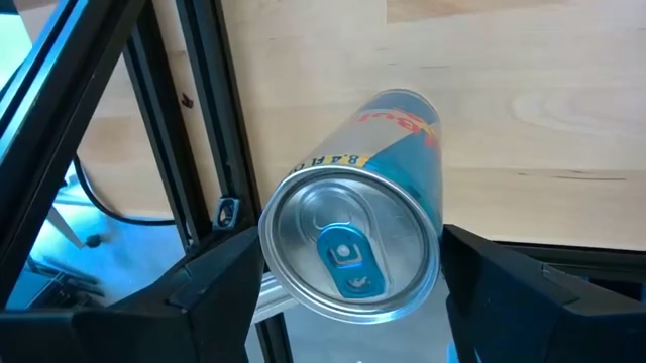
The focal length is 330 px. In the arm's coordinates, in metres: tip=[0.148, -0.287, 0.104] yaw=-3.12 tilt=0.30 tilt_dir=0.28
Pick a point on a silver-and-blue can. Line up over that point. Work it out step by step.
Silver-and-blue can: pixel (373, 242)
Going straight down, the gripper lands at: (355, 241)
Gap right in the image ≈ 0.007 m
Gap up in the image ≈ 0.007 m
Image right, in the arm's axes = (cos(yaw), sin(yaw)) = (cos(-3.12), sin(-3.12)) = (-1.000, -0.022)
Image up, in the arm's axes = (-sin(yaw), cos(yaw)) = (0.022, -1.000)
Move = gap right · image right + gap up · image up = 0.007 · (-1.000, -0.022) + 0.007 · (0.022, -1.000) = (-0.007, -0.007) m
New position = tip + move = (0.148, -0.287) + (-0.007, -0.007) = (0.141, -0.294) m
Length of the move = √((-0.007)² + (-0.007)²) = 0.010 m
Lined up before the move (within 0.02 m)? 0.010 < 0.02, so yes
